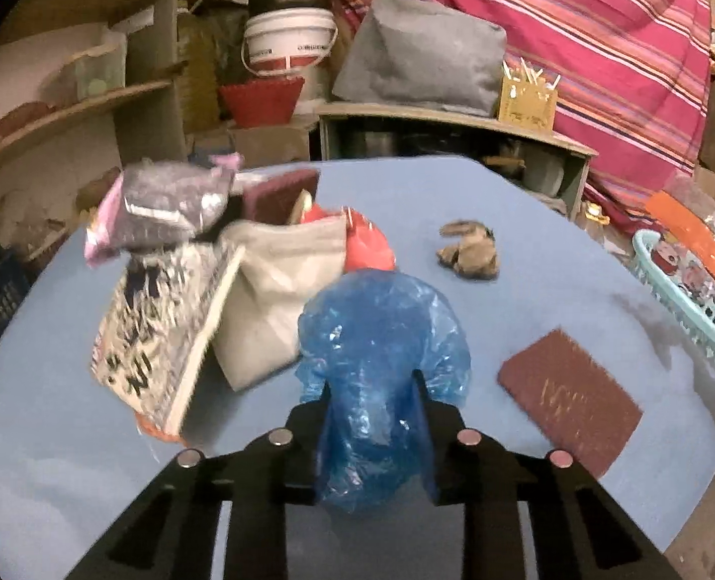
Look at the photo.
Q1. The blue plastic bag near [382, 330] vs the spot at pixel [546, 295], which is nearer the lens?
A1. the blue plastic bag near [382, 330]

Q2. The blue table near [548, 250] — depth?
A2. approximately 26.8 centimetres

Q3. Determine the distance from the spot at pixel [197, 63] to the blue table near [548, 250].
A3. approximately 100.2 centimetres

Q4. What's the z-distance of the spot at pixel [213, 68] from the camera?
A4. approximately 71.6 centimetres

Q5. Could you estimate how far the spot at pixel [197, 63] is from the camera?
A5. approximately 64.3 centimetres

Q6. Measure the straight-line distance from the spot at pixel [546, 295] to the blue plastic bag near [382, 330].
A6. approximately 17.1 centimetres

Q7. Can you tell how far the spot at pixel [535, 477] is from the camera?
A7. approximately 5.9 centimetres

